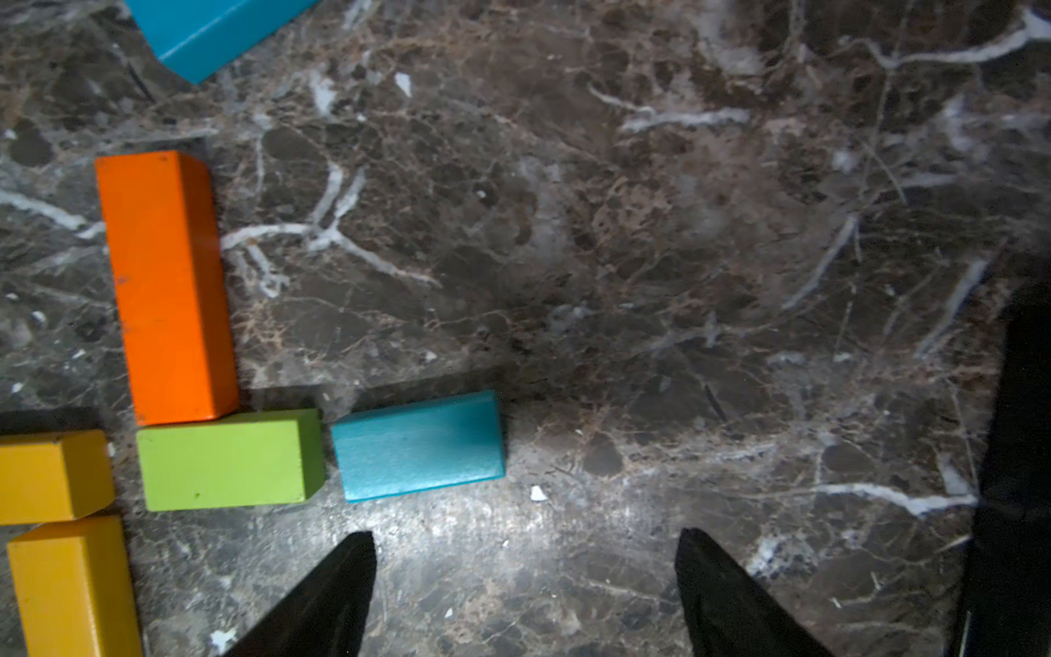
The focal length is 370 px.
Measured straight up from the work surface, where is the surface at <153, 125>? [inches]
Its height is 0.0 inches.
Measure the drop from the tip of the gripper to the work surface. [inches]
The tips are 2.2 inches up.
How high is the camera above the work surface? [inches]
It's 5.8 inches up.
